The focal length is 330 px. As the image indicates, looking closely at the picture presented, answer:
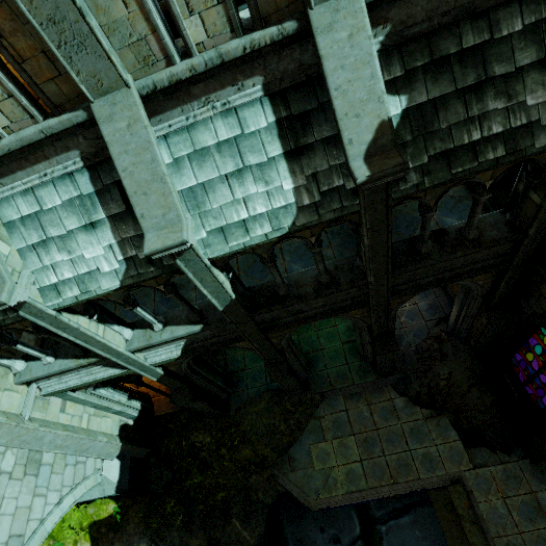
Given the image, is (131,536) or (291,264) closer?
(291,264)

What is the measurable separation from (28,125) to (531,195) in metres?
8.67

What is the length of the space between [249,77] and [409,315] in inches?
423

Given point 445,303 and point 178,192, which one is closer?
point 178,192

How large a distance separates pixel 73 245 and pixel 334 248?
6.20m

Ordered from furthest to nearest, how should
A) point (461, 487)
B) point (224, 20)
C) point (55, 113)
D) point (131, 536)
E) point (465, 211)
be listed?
point (131, 536), point (461, 487), point (465, 211), point (55, 113), point (224, 20)

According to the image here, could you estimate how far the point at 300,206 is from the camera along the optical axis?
17.9 ft

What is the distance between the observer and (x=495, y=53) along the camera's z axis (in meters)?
4.75

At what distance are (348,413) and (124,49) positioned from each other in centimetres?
1185

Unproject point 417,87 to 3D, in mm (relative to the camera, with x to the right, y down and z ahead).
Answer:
(2112, -2711, 4905)

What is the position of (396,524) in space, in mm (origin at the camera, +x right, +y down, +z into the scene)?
(3728, 7595, 10129)

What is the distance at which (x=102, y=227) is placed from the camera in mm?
5724

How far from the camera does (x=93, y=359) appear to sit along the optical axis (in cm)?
823

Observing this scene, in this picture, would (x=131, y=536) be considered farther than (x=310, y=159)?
Yes

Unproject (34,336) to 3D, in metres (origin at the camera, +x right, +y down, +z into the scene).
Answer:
(-7.02, 1.87, 9.68)

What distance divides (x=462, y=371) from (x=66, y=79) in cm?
1294

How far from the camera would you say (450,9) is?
468 cm

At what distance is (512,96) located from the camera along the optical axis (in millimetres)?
4875

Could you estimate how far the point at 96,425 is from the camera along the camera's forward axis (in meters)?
10.9

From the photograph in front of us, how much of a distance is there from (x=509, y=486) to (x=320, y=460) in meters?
5.40

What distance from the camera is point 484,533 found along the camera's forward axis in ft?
30.6

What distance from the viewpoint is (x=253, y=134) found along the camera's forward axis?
520 centimetres

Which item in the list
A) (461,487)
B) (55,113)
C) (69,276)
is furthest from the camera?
(461,487)
